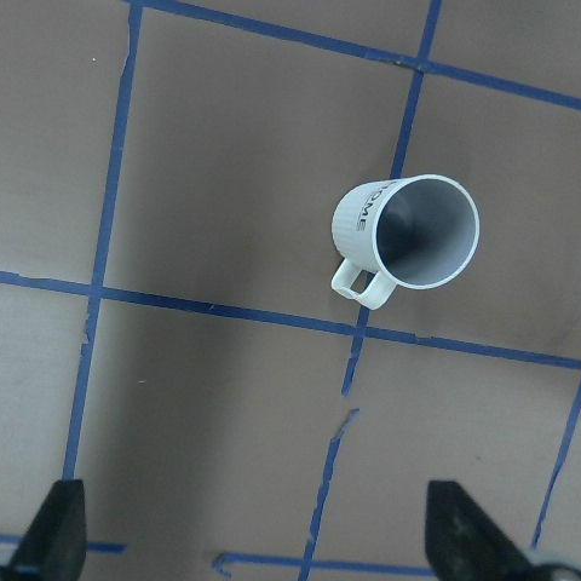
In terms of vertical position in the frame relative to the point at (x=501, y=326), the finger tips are further down.
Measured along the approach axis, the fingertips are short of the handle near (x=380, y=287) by 26 cm.
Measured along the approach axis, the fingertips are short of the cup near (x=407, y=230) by 35 cm.
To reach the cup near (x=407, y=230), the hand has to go right.
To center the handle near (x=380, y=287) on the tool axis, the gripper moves 12 cm to the right and 3 cm up.
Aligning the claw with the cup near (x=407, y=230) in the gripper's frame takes 17 cm to the right and 8 cm up.
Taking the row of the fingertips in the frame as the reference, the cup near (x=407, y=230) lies above it.
